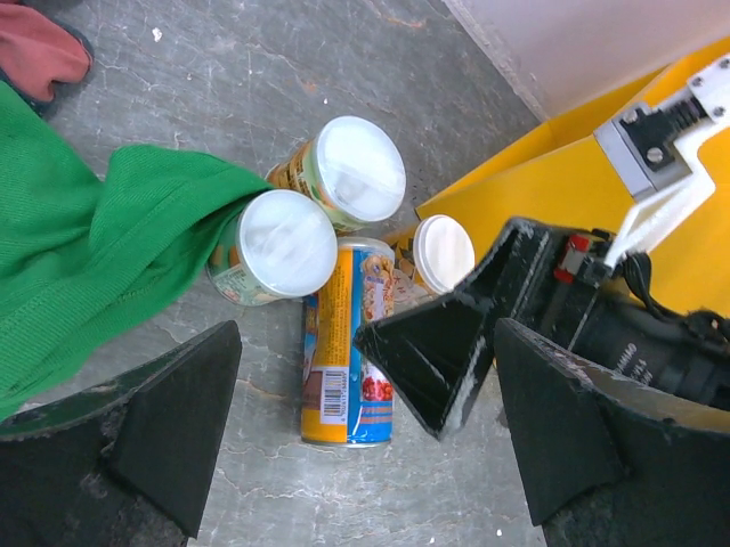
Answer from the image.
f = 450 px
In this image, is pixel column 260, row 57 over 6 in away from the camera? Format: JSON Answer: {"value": true}
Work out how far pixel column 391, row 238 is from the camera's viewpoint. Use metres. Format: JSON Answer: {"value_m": 0.388}
